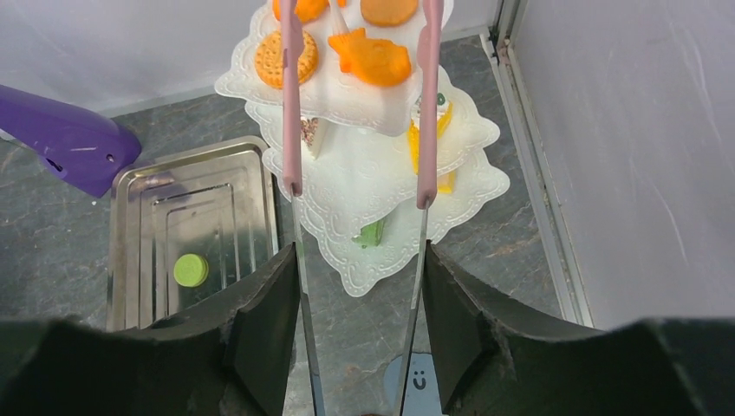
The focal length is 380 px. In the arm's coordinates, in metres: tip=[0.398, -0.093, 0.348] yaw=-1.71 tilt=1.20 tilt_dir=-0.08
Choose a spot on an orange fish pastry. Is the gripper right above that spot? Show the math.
Orange fish pastry: pixel (373, 56)
Where the gripper would land: (406, 304)
Error right in the image ≈ -0.005 m
Error up in the image ≈ 0.148 m
Image right, in the arm's axes = (cos(yaw), sin(yaw)) = (cos(-1.71), sin(-1.71)) = (-0.139, -0.990)
Image up, in the arm's axes = (-sin(yaw), cos(yaw)) = (0.990, -0.139)
Move = error right × image right + error up × image up = -0.005 × (-0.139, -0.990) + 0.148 × (0.990, -0.139) = (0.147, -0.016) m
Goal = tip + move = (0.398, -0.093) + (0.147, -0.016) = (0.545, -0.109) m
Length of the move = √(0.147² + (-0.016)²) = 0.148 m
Lined up (within 0.02 m)? 0.148 ≥ 0.02, so no
